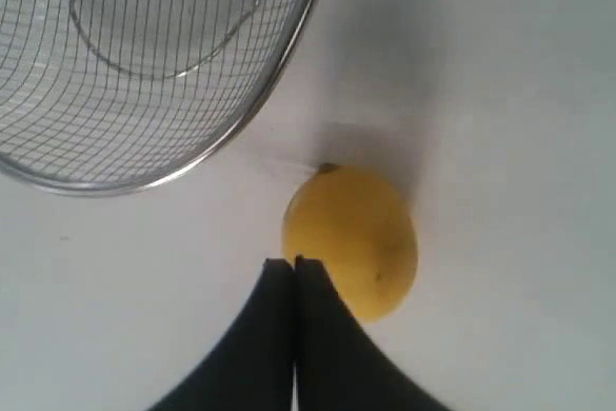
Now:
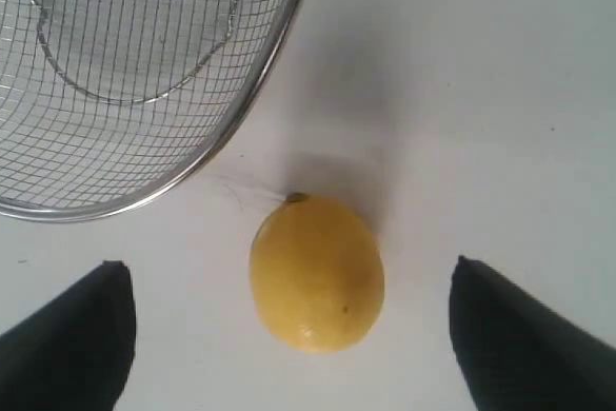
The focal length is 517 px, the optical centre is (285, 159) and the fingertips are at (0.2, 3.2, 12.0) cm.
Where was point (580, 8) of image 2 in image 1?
out of view
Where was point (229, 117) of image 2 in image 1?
[258, 88]
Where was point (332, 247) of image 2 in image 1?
[364, 216]
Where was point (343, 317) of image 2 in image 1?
[378, 285]
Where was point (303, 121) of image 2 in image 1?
[334, 92]
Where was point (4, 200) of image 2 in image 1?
[44, 175]
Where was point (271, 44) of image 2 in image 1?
[300, 9]
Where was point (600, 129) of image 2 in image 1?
out of view
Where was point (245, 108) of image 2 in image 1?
[275, 77]
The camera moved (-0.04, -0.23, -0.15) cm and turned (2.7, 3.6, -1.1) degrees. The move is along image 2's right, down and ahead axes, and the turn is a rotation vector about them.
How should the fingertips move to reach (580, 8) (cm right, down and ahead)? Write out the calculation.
In image 1: out of view, so can't triangulate
Estimated depth ≈ 22.0 cm
Right of the camera ≈ 12.4 cm
Down from the camera ≈ -6.3 cm
Offset = (right, down, depth) - fingertips = (12.4, -6.3, 22.0) - (0.2, 3.2, 12.0) = (12.2, -9.5, 10.0) cm
Between the fingers? no
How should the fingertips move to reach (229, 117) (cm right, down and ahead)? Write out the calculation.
In image 1: (258, 88)
Lens distortion: small
Corrected for the turn = (258, 88) rotated by (-2.7, -3.6, 1.1) degrees = (227, 112)
Parallax in y = 112 - 117 = -5 px, too small to triangulate
Estimated depth ≈ 18.9 cm
Right of the camera = (x - centre x) · depth / focal length = (229 - 285) · 18.9 / 517 = -2.0 cm
Down from the camera = (y - centre y) · depth / focal length = (117 - 159) · 18.9 / 517 = -1.5 cm
Offset = (right, down, depth) - fingertips = (-2.0, -1.5, 18.9) - (0.2, 3.2, 12.0) = (-2.2, -4.7, 6.9) cm
Between the fingers? no
